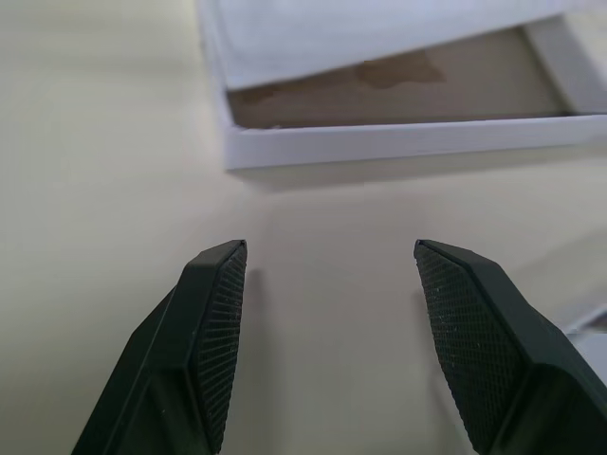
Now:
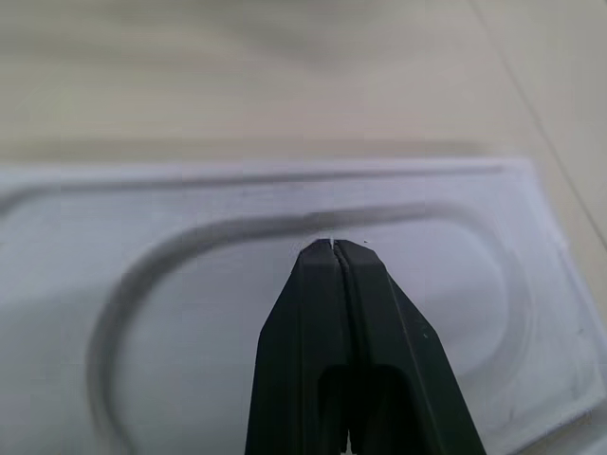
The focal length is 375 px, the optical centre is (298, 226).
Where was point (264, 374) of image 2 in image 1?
on the gripper
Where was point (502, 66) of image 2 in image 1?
out of view
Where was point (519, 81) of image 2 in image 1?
out of view
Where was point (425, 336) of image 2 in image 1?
on the gripper
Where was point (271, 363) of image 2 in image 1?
on the gripper
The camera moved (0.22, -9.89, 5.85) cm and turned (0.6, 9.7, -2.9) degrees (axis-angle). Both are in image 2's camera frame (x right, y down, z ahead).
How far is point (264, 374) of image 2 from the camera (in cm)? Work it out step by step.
In image 1: it moves with the camera, so can't triangulate
Estimated depth ≈ 6.0 cm
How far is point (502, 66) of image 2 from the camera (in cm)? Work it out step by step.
In image 1: out of view, so can't triangulate
Estimated depth ≈ 23.9 cm
